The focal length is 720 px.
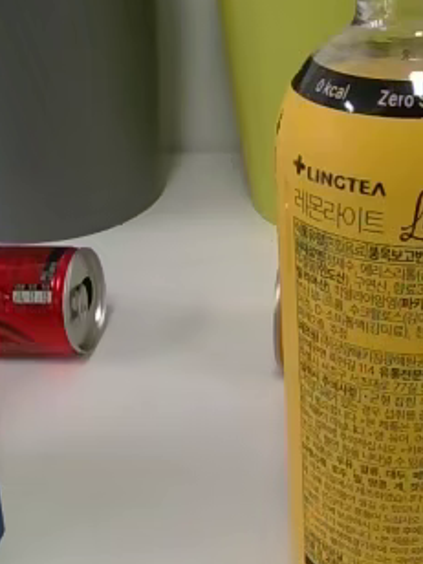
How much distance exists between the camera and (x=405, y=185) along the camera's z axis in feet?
0.442

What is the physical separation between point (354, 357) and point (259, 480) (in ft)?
0.451

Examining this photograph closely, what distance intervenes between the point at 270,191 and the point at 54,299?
7.31 inches

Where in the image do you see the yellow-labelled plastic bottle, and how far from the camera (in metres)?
(412, 303), 0.146 metres

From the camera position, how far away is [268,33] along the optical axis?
404mm

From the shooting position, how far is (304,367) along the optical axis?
6.88 inches

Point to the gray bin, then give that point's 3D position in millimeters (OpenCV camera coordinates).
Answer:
[22,48], at (-107, -133, 417)

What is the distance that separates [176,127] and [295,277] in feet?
1.465

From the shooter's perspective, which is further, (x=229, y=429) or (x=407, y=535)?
(x=229, y=429)

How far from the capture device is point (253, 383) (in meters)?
0.335

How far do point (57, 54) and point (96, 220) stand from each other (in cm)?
11.3

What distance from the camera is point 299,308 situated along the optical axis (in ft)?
0.547

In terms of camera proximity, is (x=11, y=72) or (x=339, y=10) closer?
(x=339, y=10)

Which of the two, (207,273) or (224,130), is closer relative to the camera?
(207,273)

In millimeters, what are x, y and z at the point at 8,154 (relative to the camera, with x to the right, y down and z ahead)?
(-124, -78, 452)

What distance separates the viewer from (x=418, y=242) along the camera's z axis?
13.9cm

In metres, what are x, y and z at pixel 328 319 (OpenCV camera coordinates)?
(0.026, 0.008, 0.159)

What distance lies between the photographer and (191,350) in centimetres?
36.4

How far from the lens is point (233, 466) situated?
11.42 inches
